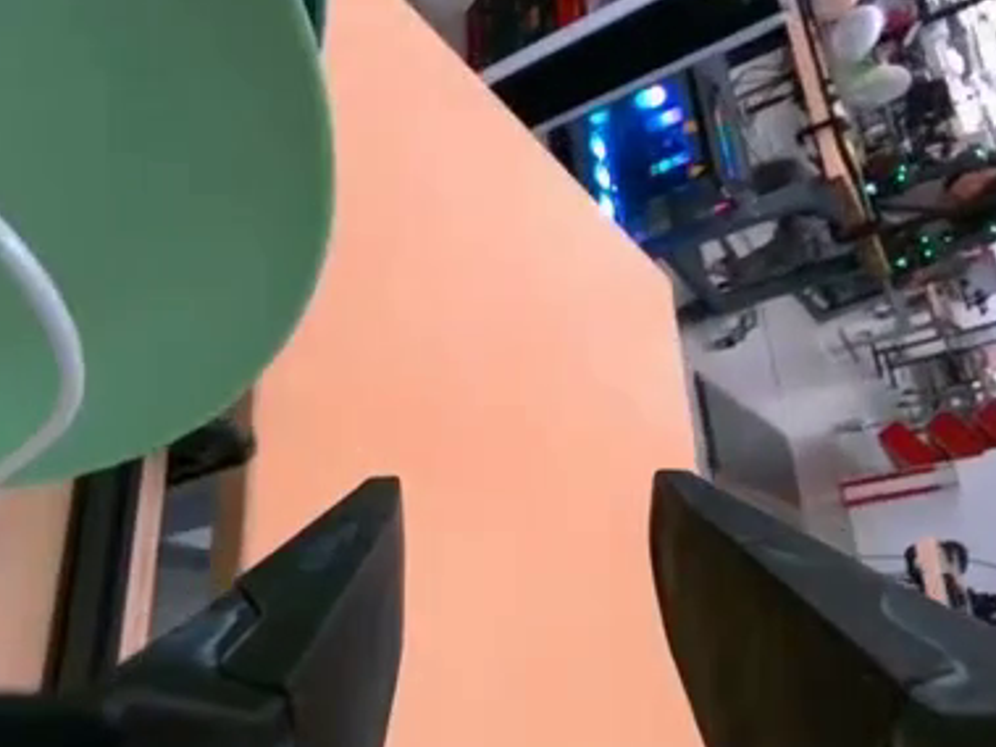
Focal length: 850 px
Is the light green plate @ x=77, y=40 on the left or right of the gripper as seen in the photo?
Answer:
left
Determine the axial distance between the fingertips and the light green plate @ x=77, y=40. Give it in centimetres. No need to be exact. Digits only.
Answer:
8
Gripper-frame vertical error to the light green plate @ x=77, y=40? Give it in centimetres. No need to be exact.
Answer:
6 up
